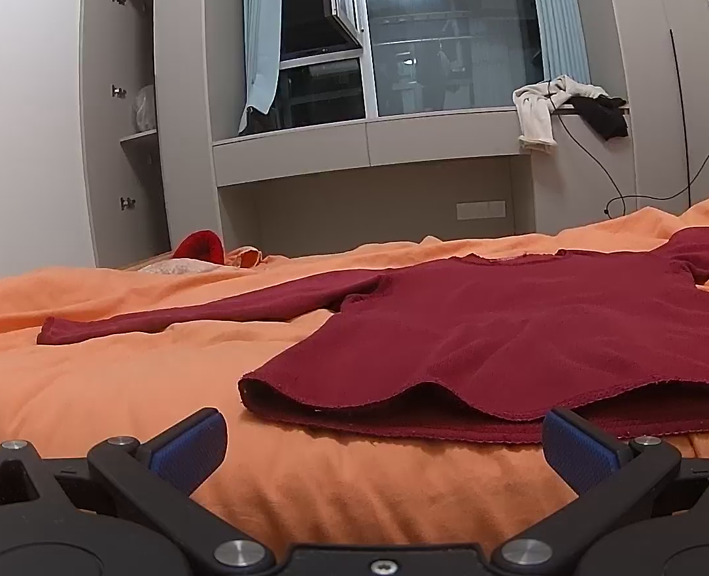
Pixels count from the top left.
nearest to cam (the surface at <292, 392>|the surface at <271, 236>): The surface at <292, 392>.
the surface at <242, 252> depth from viewpoint: 1.57 metres.
the surface at <292, 392> distance from the surface at <271, 236>: 2.43 metres.
the surface at <125, 229> camera range: 2.22 metres.
measured depth of the surface at <615, 31>: 1.74 metres.
